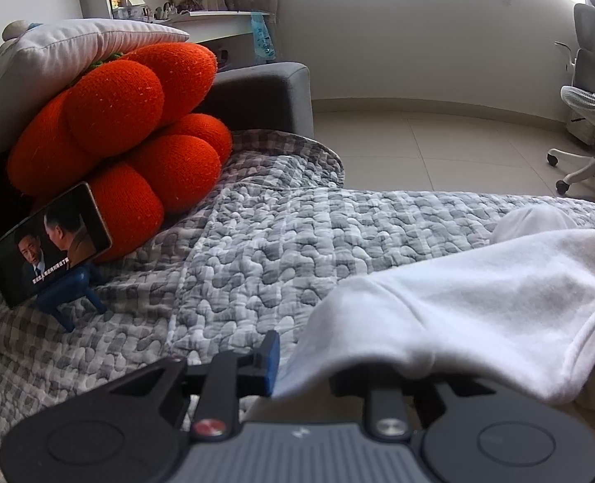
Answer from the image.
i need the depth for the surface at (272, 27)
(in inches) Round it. Roughly 59 inches from the viewpoint.
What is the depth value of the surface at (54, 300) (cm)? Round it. It's about 24 centimetres away.
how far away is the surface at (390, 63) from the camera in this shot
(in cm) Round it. Depth: 160 centimetres.
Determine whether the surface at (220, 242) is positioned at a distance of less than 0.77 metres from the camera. yep
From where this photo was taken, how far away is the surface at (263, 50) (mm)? Estimated at 1343 millimetres.
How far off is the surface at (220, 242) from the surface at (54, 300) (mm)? About 193 millimetres apart.
